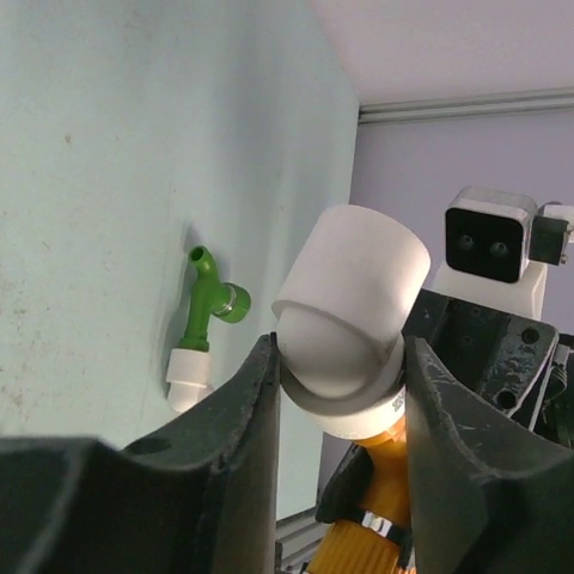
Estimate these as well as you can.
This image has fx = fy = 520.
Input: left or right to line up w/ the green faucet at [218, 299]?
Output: Left
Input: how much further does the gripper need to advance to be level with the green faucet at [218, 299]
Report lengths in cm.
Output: Around 22.0 centimetres
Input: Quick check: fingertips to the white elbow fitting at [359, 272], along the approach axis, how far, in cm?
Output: Around 0.8 centimetres
